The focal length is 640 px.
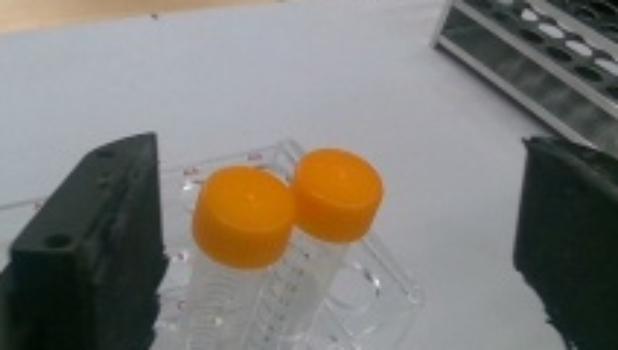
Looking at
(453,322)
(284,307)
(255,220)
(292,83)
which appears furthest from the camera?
(292,83)

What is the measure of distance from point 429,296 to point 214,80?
0.588 feet

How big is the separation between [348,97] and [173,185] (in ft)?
0.699

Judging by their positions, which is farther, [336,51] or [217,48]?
[336,51]

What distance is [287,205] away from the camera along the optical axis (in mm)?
133

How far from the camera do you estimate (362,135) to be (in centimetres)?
37.1

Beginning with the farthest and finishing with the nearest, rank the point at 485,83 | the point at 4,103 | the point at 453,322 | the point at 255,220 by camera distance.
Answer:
the point at 485,83 → the point at 4,103 → the point at 453,322 → the point at 255,220

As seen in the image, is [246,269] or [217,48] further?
[217,48]

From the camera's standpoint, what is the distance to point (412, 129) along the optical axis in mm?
389

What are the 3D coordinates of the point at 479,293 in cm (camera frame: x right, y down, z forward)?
(7.9, 5.5, 30.0)

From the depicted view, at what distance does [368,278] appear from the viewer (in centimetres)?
19.7

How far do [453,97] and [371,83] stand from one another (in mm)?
57

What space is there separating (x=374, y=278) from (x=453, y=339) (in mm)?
98

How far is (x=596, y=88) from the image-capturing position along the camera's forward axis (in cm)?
38.8

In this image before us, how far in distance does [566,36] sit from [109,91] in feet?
0.984

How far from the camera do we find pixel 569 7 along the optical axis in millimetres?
399

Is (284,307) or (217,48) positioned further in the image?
(217,48)

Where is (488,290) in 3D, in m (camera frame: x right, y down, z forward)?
(0.084, 0.054, 0.302)

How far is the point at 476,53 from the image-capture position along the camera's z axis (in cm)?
45.2

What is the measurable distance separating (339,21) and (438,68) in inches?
3.18

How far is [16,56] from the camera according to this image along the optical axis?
347 millimetres

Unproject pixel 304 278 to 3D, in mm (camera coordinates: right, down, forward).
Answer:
(-1, 25, 154)

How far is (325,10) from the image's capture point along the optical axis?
1.578 feet
